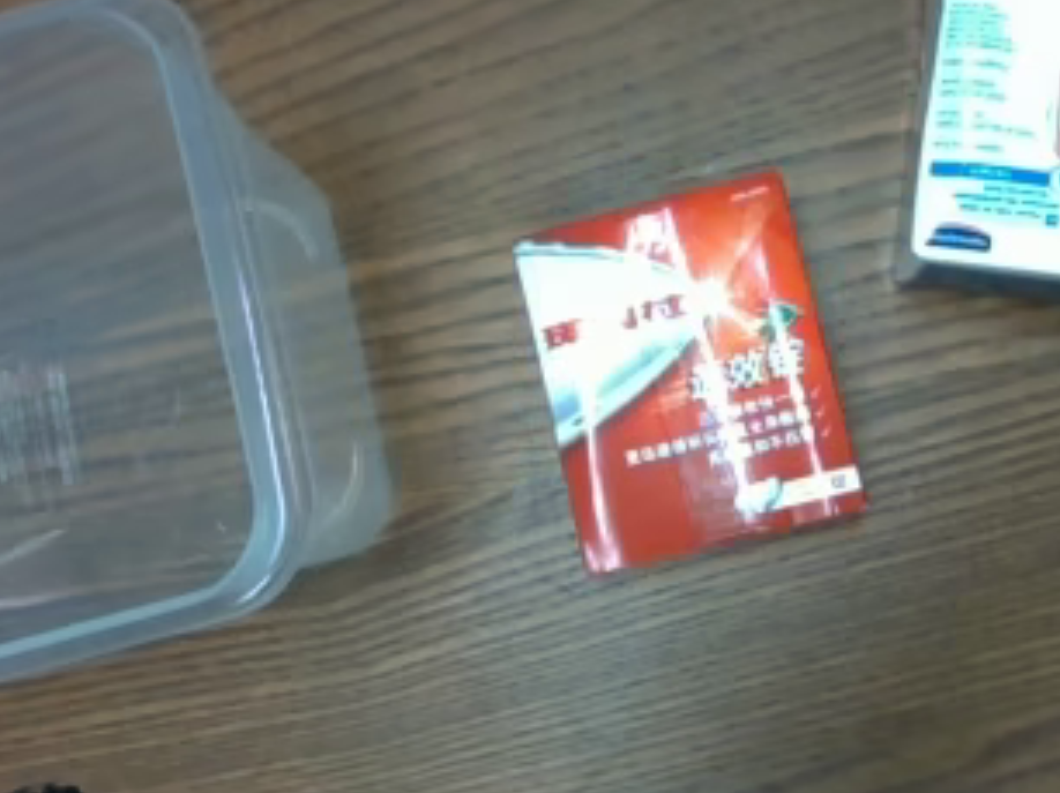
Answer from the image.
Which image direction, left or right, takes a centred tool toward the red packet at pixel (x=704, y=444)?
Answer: Right.
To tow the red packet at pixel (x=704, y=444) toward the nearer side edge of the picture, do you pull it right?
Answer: Yes.
